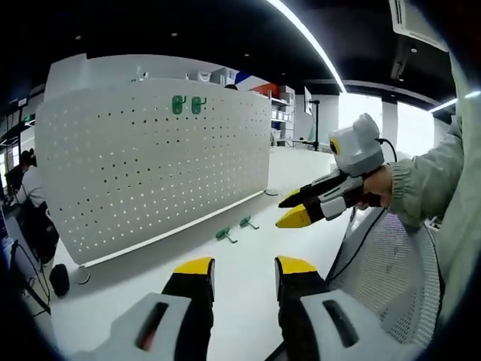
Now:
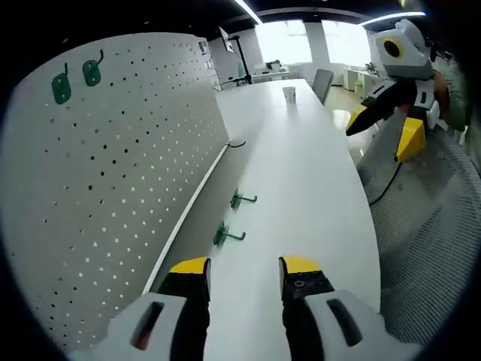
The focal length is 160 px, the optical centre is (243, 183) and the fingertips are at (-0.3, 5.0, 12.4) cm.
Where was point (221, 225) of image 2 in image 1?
[227, 229]
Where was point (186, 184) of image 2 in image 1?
[214, 201]
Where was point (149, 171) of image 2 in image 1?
[196, 180]
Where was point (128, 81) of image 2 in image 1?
[215, 120]
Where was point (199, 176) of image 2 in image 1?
[226, 202]
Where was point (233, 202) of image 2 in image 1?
[242, 223]
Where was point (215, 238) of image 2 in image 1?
[218, 234]
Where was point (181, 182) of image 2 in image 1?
[212, 198]
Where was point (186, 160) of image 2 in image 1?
[222, 187]
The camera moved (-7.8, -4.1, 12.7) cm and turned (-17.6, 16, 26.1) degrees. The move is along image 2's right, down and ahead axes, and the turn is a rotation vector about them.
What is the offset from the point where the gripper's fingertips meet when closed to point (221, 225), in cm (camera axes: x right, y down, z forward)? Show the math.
Match in image 1: (227, 229)
Lens distortion: small
With the camera's turn undone = (227, 229) rotated by (17.6, -16, -26.1) degrees = (194, 194)
Parallax in y = 194 - 225 = -31 px
Pixels from centre = 194 - 183 = 11 px
Depth = (focal length * move down - pixels from centre * move ahead) / parallax = (160 * (-4.1) - 11 * 12.7) / (-31) = (-656 - 139.7) / (-31) = -795.7 / (-31) = 25.7 cm
Right of the camera ~ -3.5 cm
Down from the camera ~ 6.9 cm
Offset = (right, down, depth) - fingertips = (-3.5, 6.9, 25.7) - (-0.3, 5.0, 12.4) = (-3.2, 1.9, 13.3) cm
Would closing now pinch that exact spot? no
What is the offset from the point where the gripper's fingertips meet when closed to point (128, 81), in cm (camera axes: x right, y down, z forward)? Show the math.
Match in image 1: (215, 120)
Lens distortion: too large to triangulate
Depth by eye ~ 15.6 cm
Right of the camera ~ -17.3 cm
Down from the camera ~ -15.5 cm
Offset = (right, down, depth) - fingertips = (-17.3, -15.5, 15.6) - (-0.3, 5.0, 12.4) = (-17.0, -20.5, 3.2) cm
Would closing now pinch that exact spot? no
